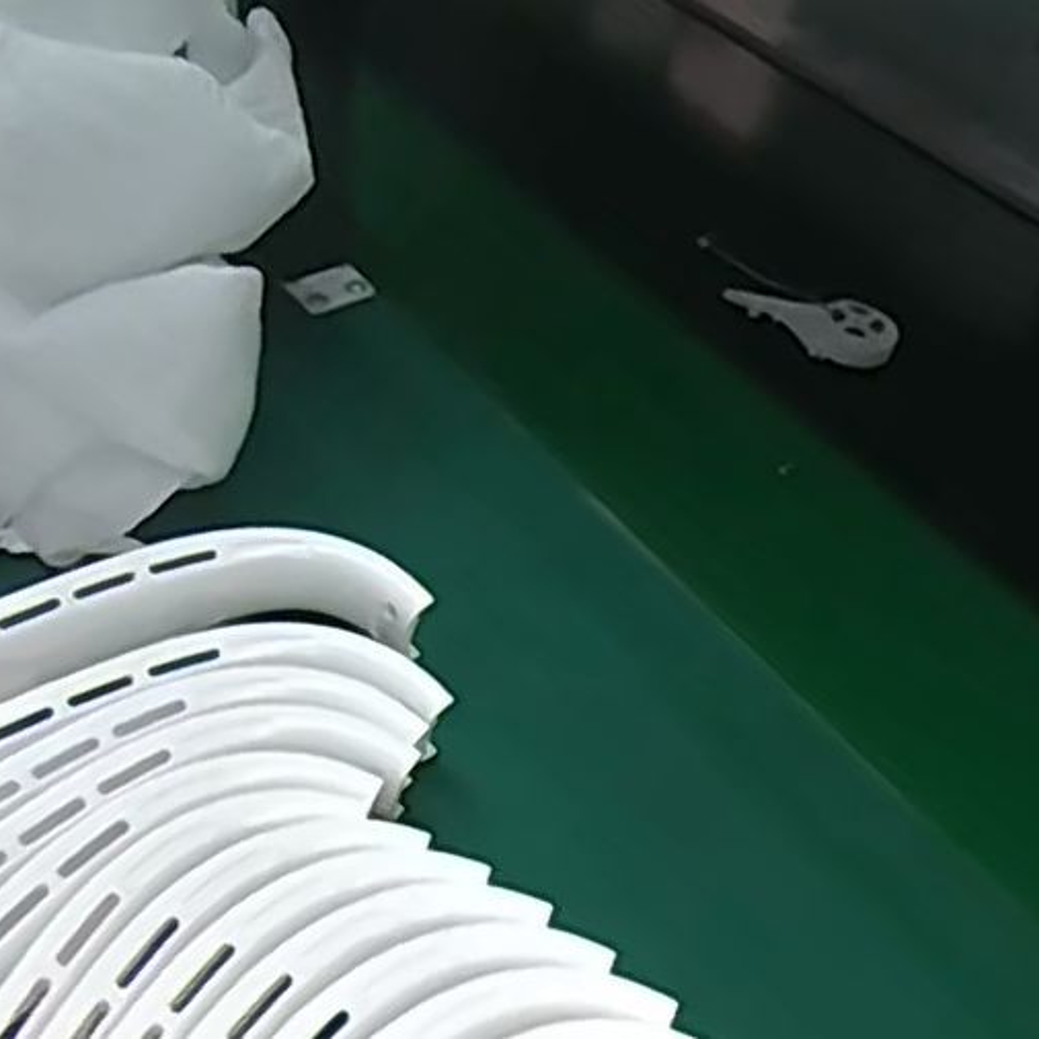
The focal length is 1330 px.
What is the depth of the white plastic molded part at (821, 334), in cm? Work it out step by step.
Edge pixels: (721, 294), (899, 343)
Physical size ≈ 10.1 cm
Size in pixels = √((899 - 721)² + (343 - 294)²) = 185 px
Depth = focal length · physical size / size in pixels = 1330 · 10.1 / 185 = 72.6 cm
